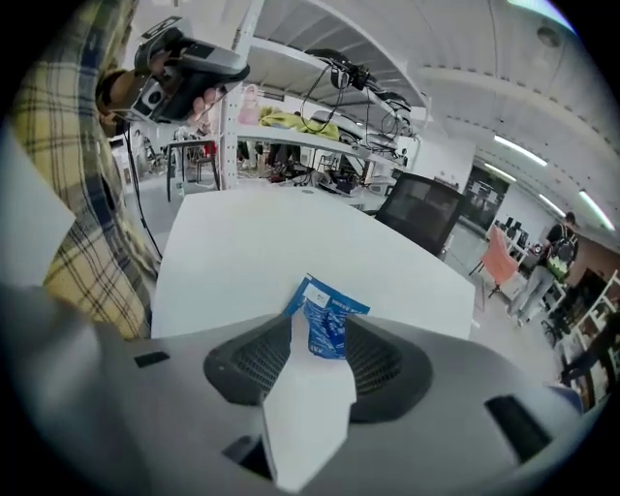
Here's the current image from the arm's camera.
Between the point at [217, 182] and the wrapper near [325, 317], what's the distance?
90.0 inches
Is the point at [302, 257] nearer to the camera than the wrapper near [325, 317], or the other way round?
The wrapper near [325, 317]
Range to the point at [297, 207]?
18.9 inches
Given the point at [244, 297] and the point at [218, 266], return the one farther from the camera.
The point at [218, 266]
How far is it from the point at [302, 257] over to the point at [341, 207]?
13.9 inches
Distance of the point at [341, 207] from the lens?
22.0 inches
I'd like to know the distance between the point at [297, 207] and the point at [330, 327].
15.8 inches
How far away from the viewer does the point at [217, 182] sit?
68.8 inches
